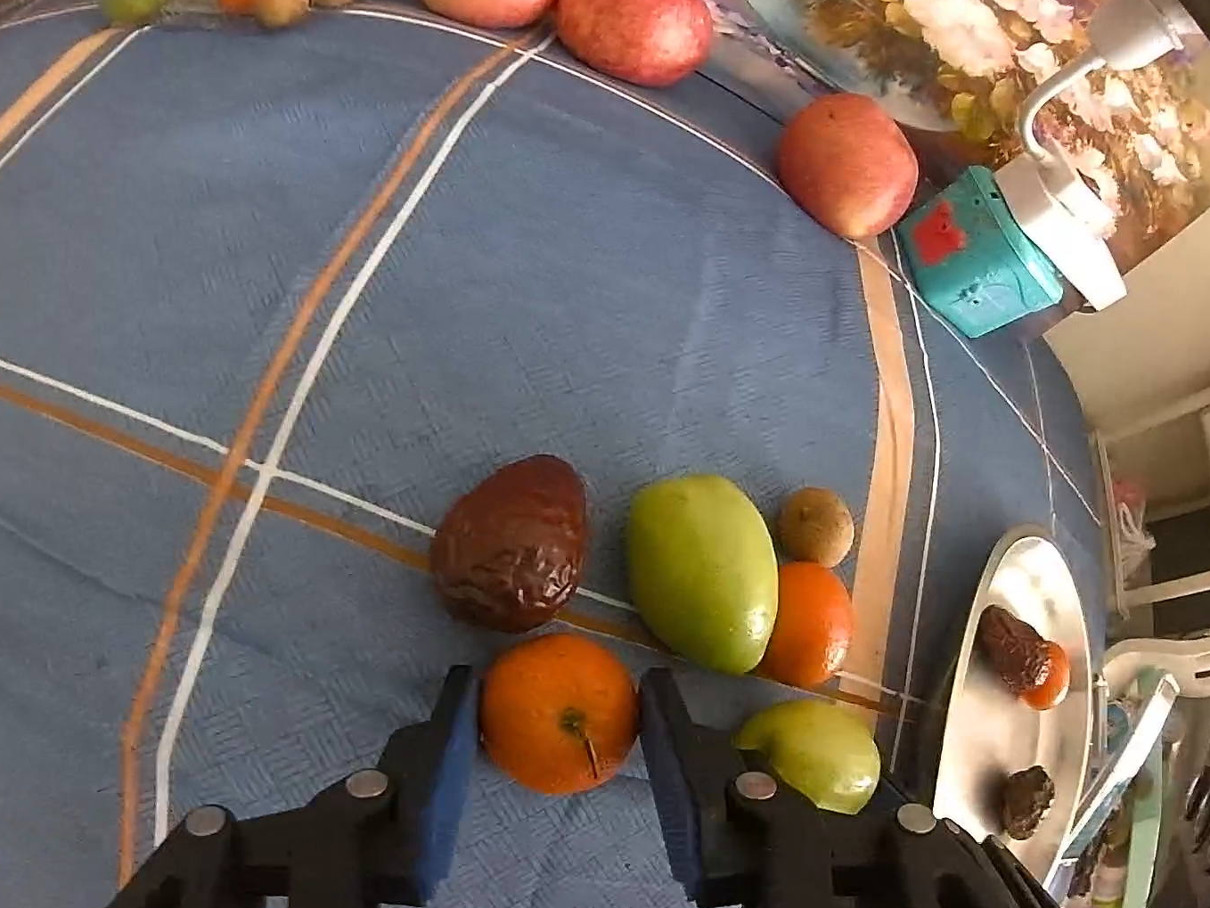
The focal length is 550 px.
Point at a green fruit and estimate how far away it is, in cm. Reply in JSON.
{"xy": [700, 542], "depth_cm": 12.3}
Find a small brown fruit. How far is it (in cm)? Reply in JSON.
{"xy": [813, 522], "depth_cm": 15.5}
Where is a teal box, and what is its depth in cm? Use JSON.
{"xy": [977, 268], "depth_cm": 21.0}
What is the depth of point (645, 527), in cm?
13.0
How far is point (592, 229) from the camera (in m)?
0.17
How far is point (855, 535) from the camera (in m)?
0.18
